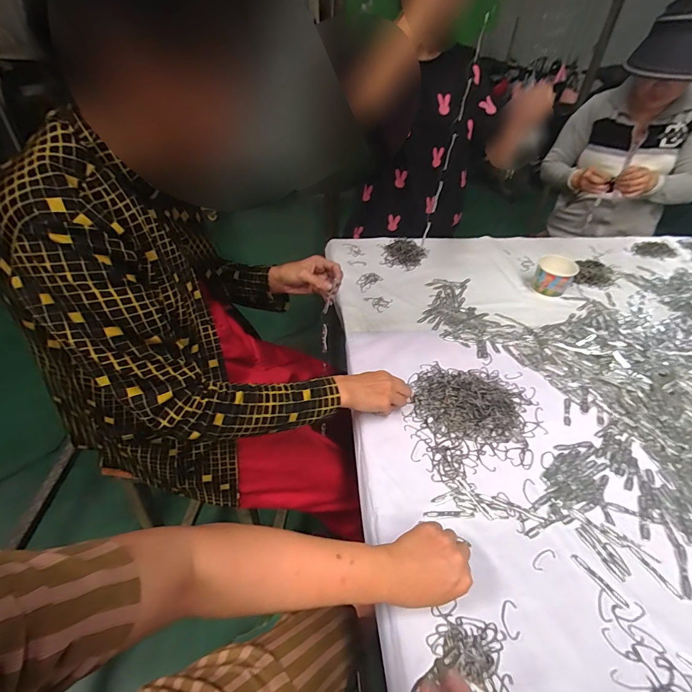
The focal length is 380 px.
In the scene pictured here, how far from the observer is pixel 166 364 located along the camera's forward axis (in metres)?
0.454

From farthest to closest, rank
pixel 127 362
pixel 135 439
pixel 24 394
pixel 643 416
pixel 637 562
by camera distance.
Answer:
pixel 24 394
pixel 643 416
pixel 135 439
pixel 637 562
pixel 127 362

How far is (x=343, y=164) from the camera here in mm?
1178

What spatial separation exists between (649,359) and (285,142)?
40.96 inches

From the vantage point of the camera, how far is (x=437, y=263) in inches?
41.76

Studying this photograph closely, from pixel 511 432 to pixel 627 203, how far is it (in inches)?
43.44

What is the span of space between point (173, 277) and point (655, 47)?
4.713 feet

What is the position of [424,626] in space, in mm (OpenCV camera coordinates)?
(87, 312, 421)

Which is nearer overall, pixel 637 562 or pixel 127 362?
pixel 127 362

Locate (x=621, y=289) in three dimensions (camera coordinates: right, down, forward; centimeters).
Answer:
(71.5, -14.6, 98.4)

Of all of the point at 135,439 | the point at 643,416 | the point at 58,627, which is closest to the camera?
the point at 58,627

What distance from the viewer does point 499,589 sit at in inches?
17.80

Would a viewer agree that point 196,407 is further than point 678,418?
No

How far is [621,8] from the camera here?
149.5 centimetres

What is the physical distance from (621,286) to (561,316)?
26.8 centimetres

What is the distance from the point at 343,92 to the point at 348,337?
2.061ft

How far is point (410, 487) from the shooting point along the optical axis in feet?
1.802

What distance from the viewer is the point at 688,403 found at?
66.5 centimetres

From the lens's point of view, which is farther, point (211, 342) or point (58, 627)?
point (211, 342)

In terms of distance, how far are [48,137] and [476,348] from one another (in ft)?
2.425

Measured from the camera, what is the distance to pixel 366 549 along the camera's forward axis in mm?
395

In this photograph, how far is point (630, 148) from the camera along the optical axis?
4.043ft

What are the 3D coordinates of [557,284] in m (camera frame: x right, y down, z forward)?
(0.514, -0.150, 0.918)
